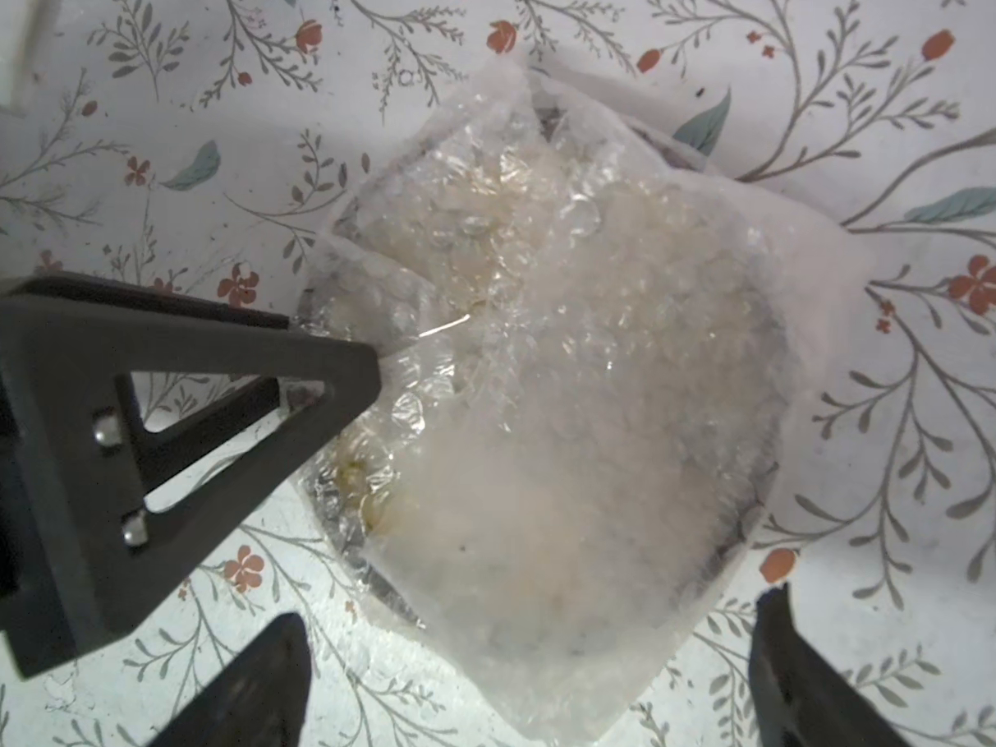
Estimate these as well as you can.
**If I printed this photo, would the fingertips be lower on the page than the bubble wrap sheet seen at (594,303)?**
Yes.

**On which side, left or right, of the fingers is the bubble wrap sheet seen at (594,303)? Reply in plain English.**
To grasp the bubble wrap sheet seen at (594,303), the jaws have to slide right.

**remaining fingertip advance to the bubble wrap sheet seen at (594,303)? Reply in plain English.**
Counting only the direction the gripper points, the bubble wrap sheet seen at (594,303) is ahead of the jaw tips by 8.0 cm.

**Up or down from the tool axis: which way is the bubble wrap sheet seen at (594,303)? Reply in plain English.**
In gripper coordinates, the vertical direction toward the bubble wrap sheet seen at (594,303) is up.

